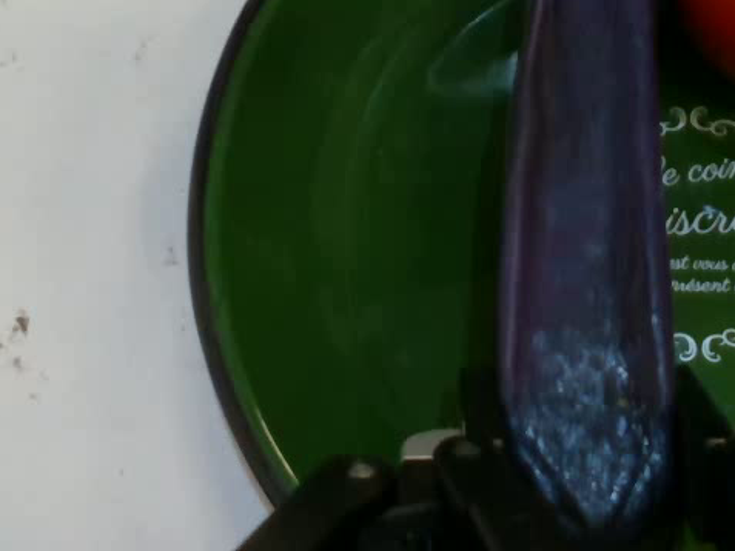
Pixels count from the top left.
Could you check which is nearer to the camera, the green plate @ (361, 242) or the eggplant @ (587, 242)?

eggplant

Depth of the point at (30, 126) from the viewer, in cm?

25.4

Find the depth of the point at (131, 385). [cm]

23.3

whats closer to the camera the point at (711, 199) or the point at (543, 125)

point at (543, 125)

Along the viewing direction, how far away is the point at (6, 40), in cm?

26.2

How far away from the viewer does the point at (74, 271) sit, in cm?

24.2

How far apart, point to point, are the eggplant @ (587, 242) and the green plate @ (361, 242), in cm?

6.8

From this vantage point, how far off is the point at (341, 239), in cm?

23.0

